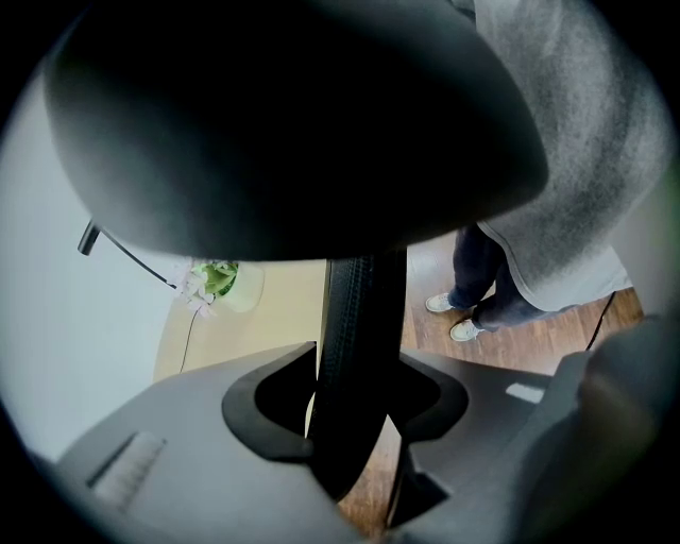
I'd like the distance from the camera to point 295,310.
29.7 centimeters
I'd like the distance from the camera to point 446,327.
79.9 centimeters
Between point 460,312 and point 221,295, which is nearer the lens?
point 221,295
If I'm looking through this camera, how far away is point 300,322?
28.0 centimeters
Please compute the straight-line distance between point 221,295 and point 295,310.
18.1 centimeters
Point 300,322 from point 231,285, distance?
18.5 centimeters
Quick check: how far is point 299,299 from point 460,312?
95.8 centimeters
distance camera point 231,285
31.6 centimeters
